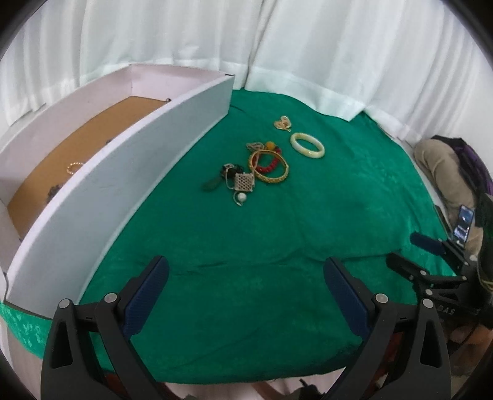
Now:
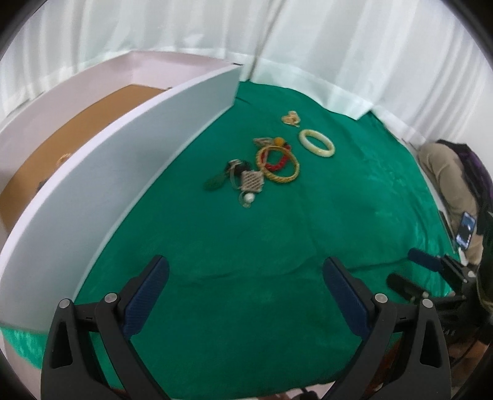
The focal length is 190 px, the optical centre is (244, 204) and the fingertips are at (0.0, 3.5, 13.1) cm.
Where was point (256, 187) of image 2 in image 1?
[247, 187]
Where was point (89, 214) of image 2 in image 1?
[100, 214]
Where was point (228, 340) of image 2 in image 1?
[222, 322]
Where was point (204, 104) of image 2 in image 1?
[200, 115]
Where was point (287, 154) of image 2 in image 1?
[277, 157]
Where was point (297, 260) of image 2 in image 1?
[285, 251]
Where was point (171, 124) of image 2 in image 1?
[170, 134]
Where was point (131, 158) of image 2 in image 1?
[135, 165]
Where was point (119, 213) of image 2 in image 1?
[125, 214]
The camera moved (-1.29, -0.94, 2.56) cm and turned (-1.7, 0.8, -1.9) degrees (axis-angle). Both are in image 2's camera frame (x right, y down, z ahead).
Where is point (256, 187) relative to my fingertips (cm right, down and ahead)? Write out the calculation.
In image 1: (247, 187)
Lens distortion: small
With the camera's turn undone = (247, 187) rotated by (1.7, -0.8, 1.9) degrees = (245, 181)
Shift in x = 245 - 256 = -11 px
Pixels from centre = 245 - 244 = 1 px
Depth = (focal length × move right - pixels from centre × move ahead) / shift = (190 × (-1.29) - 1 × 2.56) / (-11) = (-245.1 - 2.56) / (-11) = -247.66 / (-11) = 22.5 cm
Right of the camera = (x - centre x) × depth / focal length = (256 - 244) × 22.5 / 190 = 1.4 cm
Down from the camera = (y - centre y) × depth / focal length = (187 - 204) × 22.5 / 190 = -2.0 cm
From the fingertips = (right, down, depth) - fingertips = (1.4, -2.0, 22.5) - (0.0, 3.5, 13.1) = (1.4, -5.5, 9.4) cm
Between the fingers? no
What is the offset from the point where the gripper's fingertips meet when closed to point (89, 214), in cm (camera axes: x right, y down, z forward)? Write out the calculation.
In image 1: (100, 214)
Lens distortion: too large to triangulate
Depth by eye ≈ 11.8 cm
Right of the camera ≈ -12.7 cm
Down from the camera ≈ 0.8 cm
From the fingertips = (right, down, depth) - fingertips = (-12.7, 0.8, 11.8) - (0.0, 3.5, 13.1) = (-12.7, -2.7, -1.3) cm
Between the fingers? no
